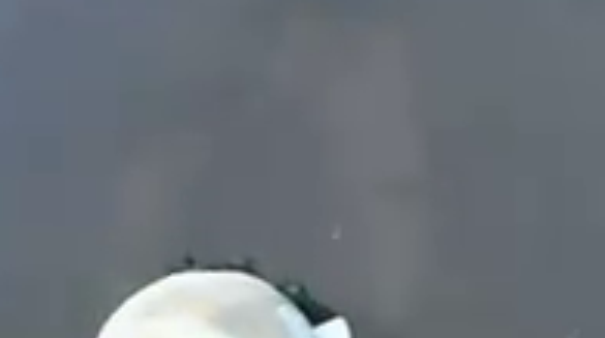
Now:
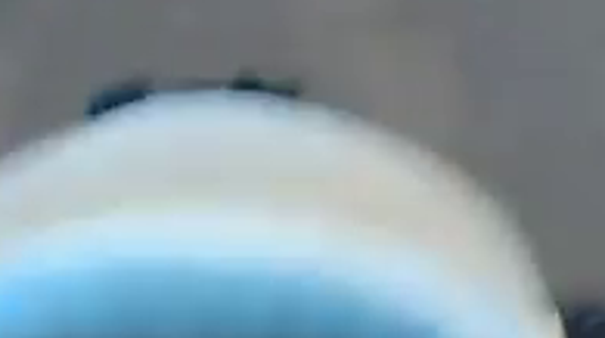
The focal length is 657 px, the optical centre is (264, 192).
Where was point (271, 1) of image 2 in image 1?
[334, 174]
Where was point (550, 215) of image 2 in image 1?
[461, 334]
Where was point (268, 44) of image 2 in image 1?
[325, 199]
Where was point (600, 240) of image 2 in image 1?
out of view
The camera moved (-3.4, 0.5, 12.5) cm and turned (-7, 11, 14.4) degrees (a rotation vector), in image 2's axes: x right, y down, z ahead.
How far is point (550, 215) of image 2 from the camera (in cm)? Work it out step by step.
In image 1: (461, 334)
Lens distortion: too large to triangulate
Depth ≈ 15.7 cm
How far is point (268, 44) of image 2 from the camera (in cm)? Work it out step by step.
In image 1: (325, 199)
Lens distortion: small
Corrected for the turn = (325, 199) rotated by (7, -11, -14.4) degrees = (189, 119)
Shift in x = 189 - 268 = -79 px
Pixels from centre = 189 - 264 = -75 px
Depth = (focal length * move right - pixels from centre * move ahead) / shift = (657 * (-3.4) - (-75) * 12.5) / (-79) = (-2233.8 - (-937.5)) / (-79) = -1296.3 / (-79) = 16.4 cm
